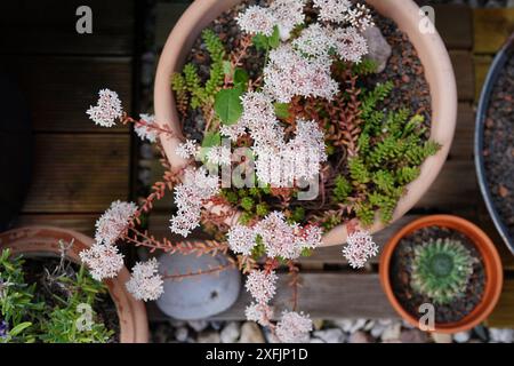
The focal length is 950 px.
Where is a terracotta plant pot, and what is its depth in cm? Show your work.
Pixel: (481, 248)
Endpoints: (387, 244), (500, 292)
Size in pixels = sqrt((500 - 387)^2 + (292 - 244)^2) = 123 px
True size ≈ 12.1 cm
Distance = focal length * true size / size in pixels = 950 * 12.1 / 123 = 93.5 cm
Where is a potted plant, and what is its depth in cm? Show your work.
Pixel: (442, 273)
Endpoints: (384, 248), (498, 297)
Size in pixels = sqrt((498 - 384)^2 + (297 - 248)^2) = 124 px
True size ≈ 12.4 cm
Distance = focal length * true size / size in pixels = 950 * 12.4 / 124 = 95.0 cm
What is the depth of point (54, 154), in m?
0.969
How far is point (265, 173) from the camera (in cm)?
76.6
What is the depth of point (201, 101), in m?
0.853
